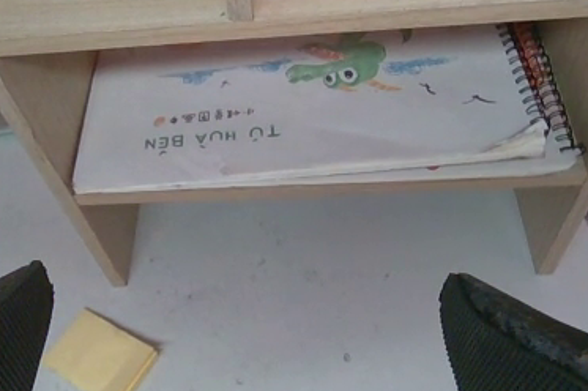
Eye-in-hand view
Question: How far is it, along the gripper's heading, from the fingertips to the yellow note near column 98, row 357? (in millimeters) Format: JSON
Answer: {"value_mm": 126}

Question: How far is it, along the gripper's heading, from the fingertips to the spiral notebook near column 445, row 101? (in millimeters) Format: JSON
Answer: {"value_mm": 211}

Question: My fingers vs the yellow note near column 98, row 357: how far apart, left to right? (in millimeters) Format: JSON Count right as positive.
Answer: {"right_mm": -112}

